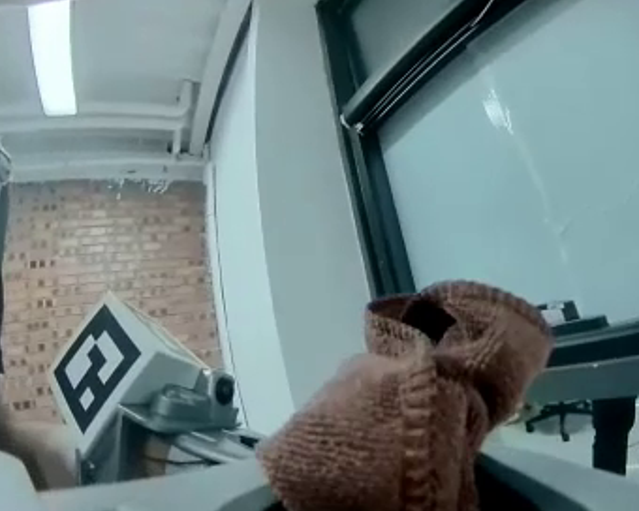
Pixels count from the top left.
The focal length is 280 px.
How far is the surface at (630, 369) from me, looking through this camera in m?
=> 0.236
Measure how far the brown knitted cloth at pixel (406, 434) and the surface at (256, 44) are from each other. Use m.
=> 1.261
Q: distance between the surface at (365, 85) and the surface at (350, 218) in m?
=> 0.413
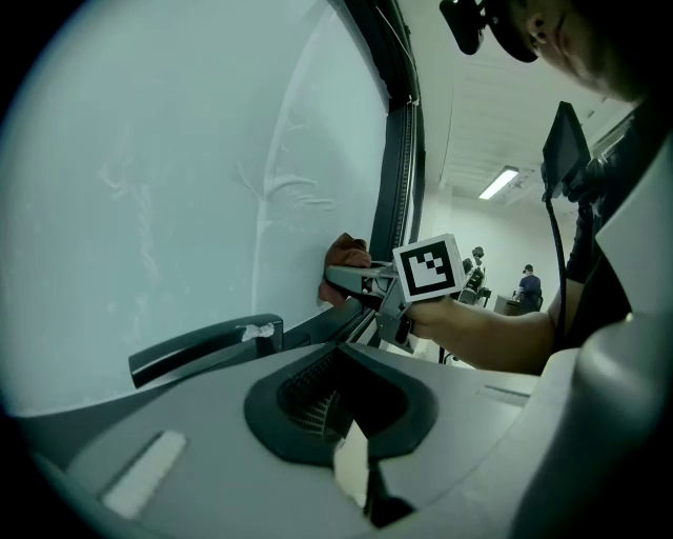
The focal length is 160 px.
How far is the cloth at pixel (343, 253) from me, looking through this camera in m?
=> 0.257
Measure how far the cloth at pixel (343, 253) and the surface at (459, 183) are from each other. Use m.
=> 4.108
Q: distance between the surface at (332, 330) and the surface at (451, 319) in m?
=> 0.180
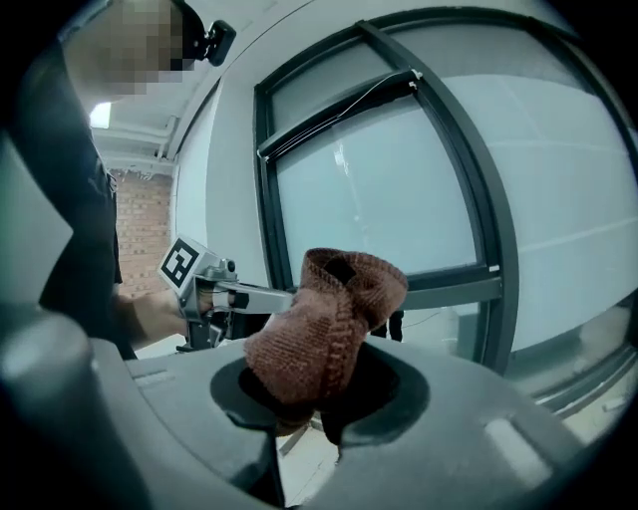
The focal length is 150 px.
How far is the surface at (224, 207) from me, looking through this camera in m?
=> 0.610
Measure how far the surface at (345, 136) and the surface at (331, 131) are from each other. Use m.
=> 0.093
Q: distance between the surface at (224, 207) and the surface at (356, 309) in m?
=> 0.748
